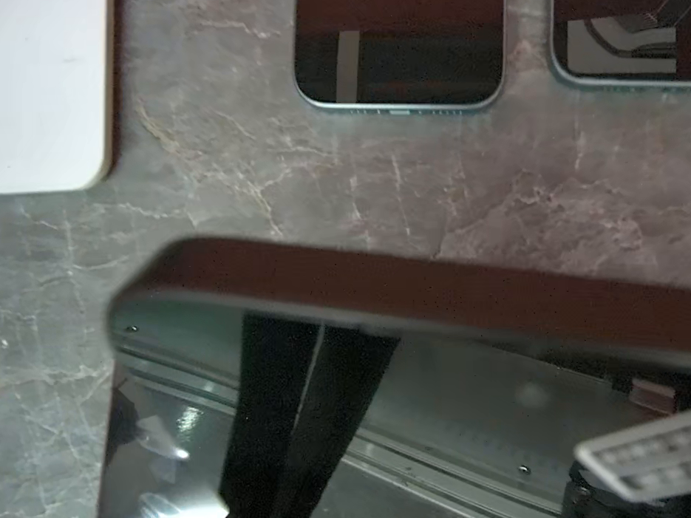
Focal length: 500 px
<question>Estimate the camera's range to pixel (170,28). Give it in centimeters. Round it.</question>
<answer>19 centimeters</answer>
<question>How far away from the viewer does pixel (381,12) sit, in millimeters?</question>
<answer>164 millimeters</answer>
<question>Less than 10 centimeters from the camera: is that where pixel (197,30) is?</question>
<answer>No</answer>
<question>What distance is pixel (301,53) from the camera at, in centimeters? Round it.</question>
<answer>17 centimeters</answer>
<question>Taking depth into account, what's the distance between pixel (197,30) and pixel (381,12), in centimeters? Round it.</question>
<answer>7 centimeters</answer>
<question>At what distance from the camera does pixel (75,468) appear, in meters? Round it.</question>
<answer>0.19 meters</answer>
